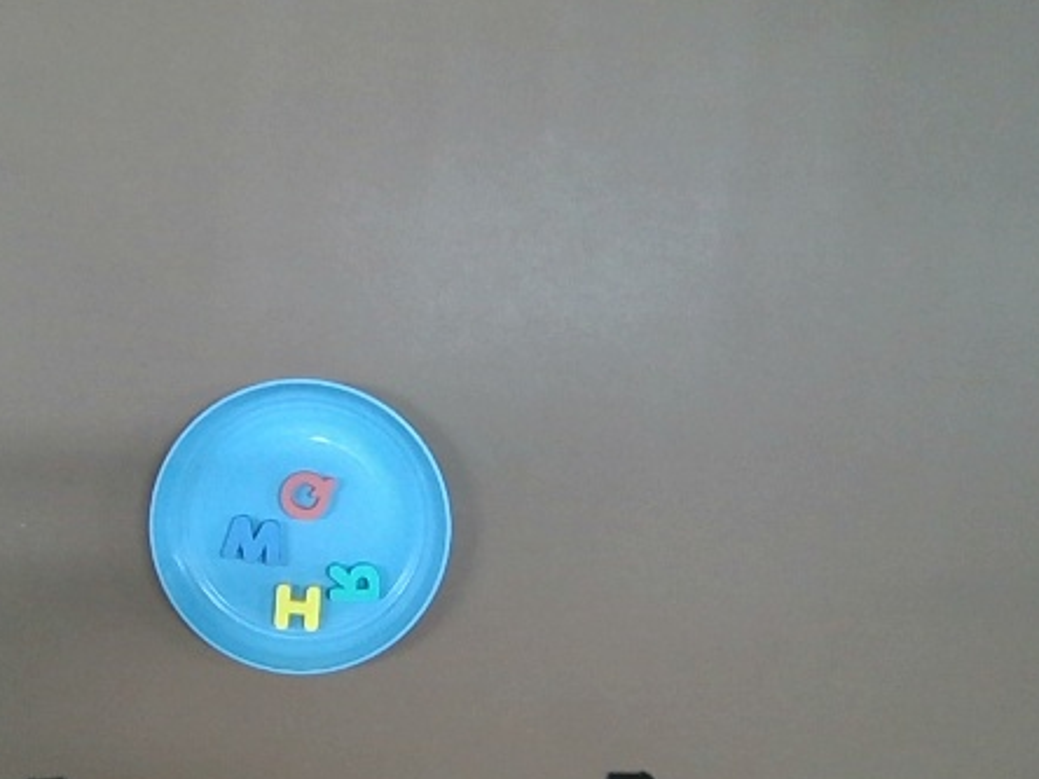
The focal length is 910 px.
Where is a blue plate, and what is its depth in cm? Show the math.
Pixel: (298, 522)
Endpoints: (148, 526), (450, 526)
Size in the image = 450 - 148 = 302 px
Real size ≈ 19.7 cm
Depth = focal length * real size / size in the image = 910 * 19.7 / 302 = 59.4 cm
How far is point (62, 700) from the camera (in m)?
0.63
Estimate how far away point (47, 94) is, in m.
0.58
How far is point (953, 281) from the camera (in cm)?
60.1
